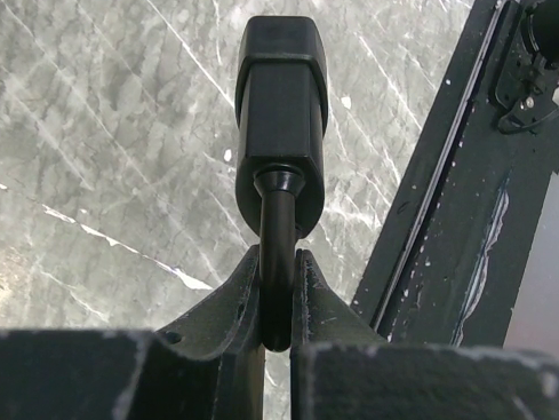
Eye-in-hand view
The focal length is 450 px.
> Of the two, the surface at column 431, row 82 and the surface at column 205, row 247, which is closest to the camera?
the surface at column 205, row 247
> What's the camera depth reading for the surface at column 231, row 181?
about 30.8 centimetres
> Tell me the distance from the camera to the surface at column 13, row 173.
about 26.0 centimetres
> the depth at the surface at column 404, row 262?
about 36.2 centimetres
> How distant is the surface at column 404, row 262 from the surface at column 205, row 247?
about 16.5 centimetres
